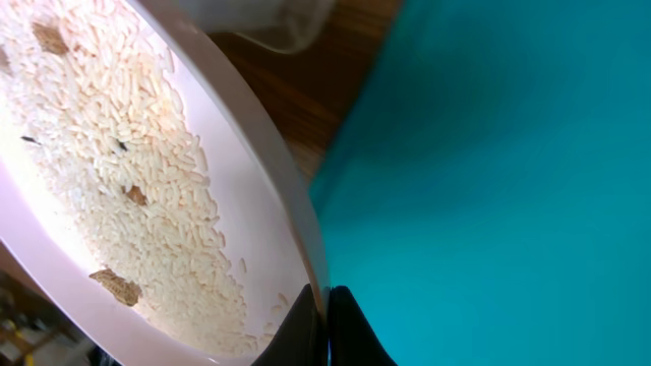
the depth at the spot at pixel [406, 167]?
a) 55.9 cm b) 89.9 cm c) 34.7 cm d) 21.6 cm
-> d)
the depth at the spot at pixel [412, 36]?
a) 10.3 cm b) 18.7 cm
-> b)
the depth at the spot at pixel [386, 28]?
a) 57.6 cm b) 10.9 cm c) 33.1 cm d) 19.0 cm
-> d)
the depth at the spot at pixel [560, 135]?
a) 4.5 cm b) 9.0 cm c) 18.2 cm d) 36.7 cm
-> c)
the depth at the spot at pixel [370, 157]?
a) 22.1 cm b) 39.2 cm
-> a)
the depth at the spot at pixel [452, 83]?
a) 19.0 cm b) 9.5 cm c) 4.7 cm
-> a)
